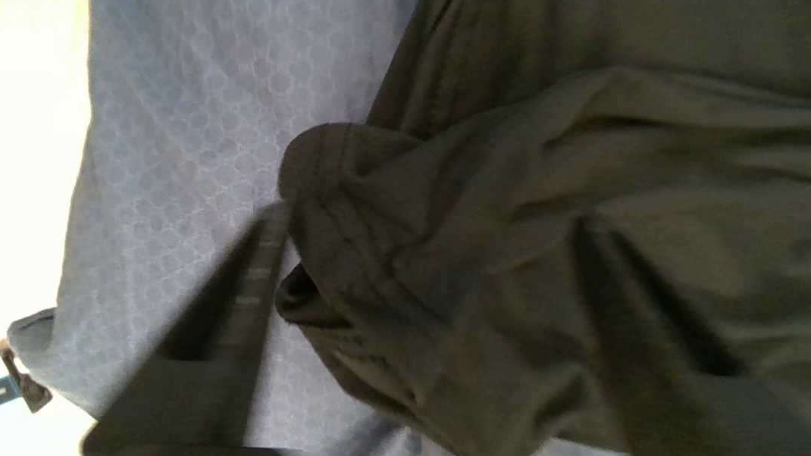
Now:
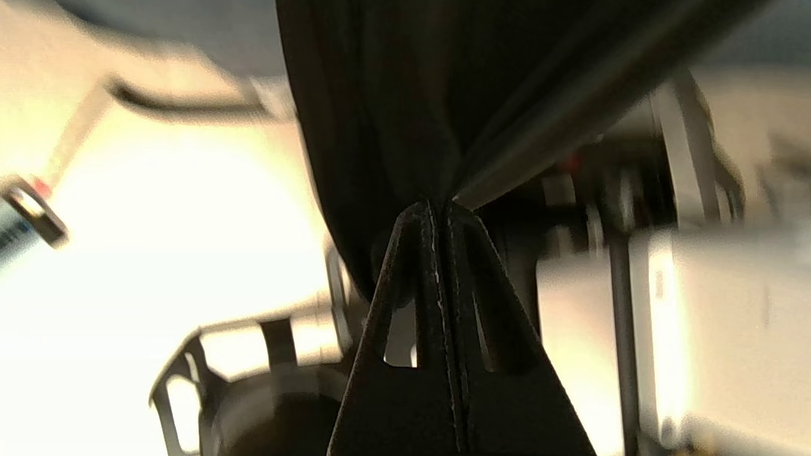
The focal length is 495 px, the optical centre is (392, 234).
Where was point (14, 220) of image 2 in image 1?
[0, 377]
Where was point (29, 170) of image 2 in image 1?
hidden
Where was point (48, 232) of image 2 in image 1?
[31, 389]
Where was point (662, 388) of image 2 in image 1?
out of view
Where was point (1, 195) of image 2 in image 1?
[0, 350]
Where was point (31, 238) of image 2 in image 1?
[14, 397]
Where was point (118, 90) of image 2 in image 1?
hidden
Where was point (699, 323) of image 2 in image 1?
out of view
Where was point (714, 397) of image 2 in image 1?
out of view
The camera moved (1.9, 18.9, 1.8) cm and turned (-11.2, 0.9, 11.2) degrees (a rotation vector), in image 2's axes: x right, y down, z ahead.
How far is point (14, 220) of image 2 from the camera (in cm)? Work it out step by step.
Same point in image 1: (0, 377)
Lens distortion: small
Corrected for the turn = (0, 377) rotated by (11.2, -0.9, -11.2) degrees = (32, 348)
Shift in y = 348 - 220 = 128 px
Pixels from centre = 348 - 234 = 114 px
Depth = (focal length * move down - pixels from centre * move ahead) / shift = (495 * 18.9 - 114 * 1.8) / 128 = (9355.5 - 205.2) / 128 = 9150.3 / 128 = 71.5 cm
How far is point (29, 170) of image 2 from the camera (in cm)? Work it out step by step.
Same point in image 1: hidden, so can't triangulate
Depth ~ 72.4 cm
